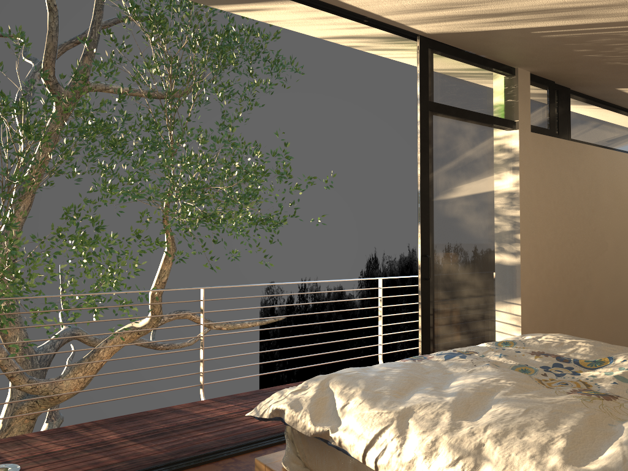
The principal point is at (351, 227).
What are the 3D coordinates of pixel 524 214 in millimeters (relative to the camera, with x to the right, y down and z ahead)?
(1375, -99, 4316)

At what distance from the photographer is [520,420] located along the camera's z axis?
1438mm

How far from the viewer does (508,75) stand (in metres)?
4.28

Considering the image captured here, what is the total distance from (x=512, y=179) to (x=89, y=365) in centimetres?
818

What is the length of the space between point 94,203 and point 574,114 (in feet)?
19.8

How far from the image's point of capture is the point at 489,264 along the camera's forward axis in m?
4.07

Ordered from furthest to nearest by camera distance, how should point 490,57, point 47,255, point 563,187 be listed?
1. point 47,255
2. point 563,187
3. point 490,57

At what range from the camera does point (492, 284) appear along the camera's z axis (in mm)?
4090

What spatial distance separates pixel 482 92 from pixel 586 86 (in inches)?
51.8

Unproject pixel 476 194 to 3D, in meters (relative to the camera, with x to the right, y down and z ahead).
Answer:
(0.92, -0.25, 4.00)

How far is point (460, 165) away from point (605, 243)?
211 cm

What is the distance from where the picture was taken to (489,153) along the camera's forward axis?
13.5 feet

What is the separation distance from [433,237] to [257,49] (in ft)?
14.9

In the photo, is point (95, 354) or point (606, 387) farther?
point (95, 354)

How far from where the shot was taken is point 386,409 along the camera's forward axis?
167 centimetres

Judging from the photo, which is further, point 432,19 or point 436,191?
point 436,191

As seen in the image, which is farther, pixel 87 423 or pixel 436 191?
pixel 436 191

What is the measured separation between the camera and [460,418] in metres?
1.54

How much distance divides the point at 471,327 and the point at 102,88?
9.03 meters

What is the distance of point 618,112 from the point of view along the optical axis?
5.55 metres

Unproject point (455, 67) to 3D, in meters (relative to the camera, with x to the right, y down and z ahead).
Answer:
(0.74, -1.15, 3.89)

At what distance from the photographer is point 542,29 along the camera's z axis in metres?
3.28

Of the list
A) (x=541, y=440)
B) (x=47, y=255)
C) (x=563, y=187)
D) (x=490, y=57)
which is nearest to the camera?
(x=541, y=440)
